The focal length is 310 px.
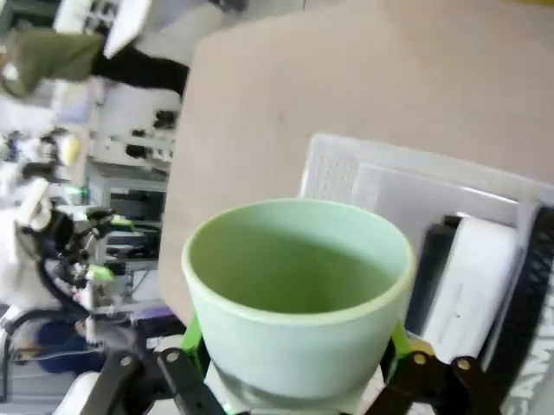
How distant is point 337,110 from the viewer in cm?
35.9

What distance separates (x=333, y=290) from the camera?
0.136 meters

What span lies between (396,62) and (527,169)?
18.0 centimetres

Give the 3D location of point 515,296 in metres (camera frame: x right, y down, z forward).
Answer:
(0.139, 0.049, 0.142)

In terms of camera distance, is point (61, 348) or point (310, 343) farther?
point (61, 348)

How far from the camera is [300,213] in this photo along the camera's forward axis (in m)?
0.128

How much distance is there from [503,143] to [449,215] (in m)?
0.086

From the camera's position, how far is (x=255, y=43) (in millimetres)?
471

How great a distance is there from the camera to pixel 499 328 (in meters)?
0.147

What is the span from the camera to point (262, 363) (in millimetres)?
80

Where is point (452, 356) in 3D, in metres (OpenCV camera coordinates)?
(0.127, 0.105, 0.188)

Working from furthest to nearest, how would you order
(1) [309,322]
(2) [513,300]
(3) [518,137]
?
(3) [518,137]
(2) [513,300]
(1) [309,322]

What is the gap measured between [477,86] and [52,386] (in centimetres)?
386.9

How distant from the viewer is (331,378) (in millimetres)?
82

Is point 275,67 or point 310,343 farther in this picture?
point 275,67

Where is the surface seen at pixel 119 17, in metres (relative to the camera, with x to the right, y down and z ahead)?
(-0.805, -1.000, 1.240)

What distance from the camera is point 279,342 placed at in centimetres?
7.4

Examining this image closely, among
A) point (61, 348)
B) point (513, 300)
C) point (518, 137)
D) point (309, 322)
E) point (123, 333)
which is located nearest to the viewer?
point (309, 322)

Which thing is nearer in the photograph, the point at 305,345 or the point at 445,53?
the point at 305,345

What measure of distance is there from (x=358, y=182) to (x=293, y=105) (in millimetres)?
151

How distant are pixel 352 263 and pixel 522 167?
21.2 centimetres

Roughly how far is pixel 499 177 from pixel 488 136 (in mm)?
85

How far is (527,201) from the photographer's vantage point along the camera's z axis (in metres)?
0.168
